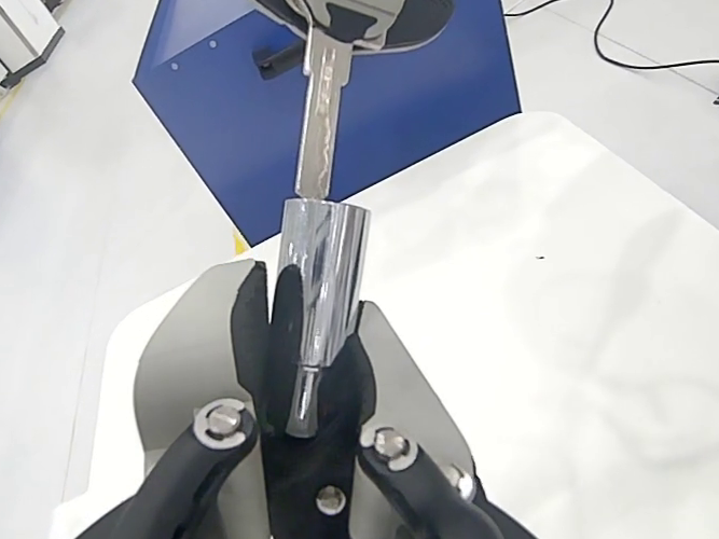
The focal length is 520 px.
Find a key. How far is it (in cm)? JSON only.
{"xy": [321, 115], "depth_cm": 11.7}
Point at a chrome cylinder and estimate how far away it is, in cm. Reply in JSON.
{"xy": [327, 274], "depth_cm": 10.8}
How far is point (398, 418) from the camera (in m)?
0.093
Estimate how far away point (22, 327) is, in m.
2.075
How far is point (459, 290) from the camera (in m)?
0.467
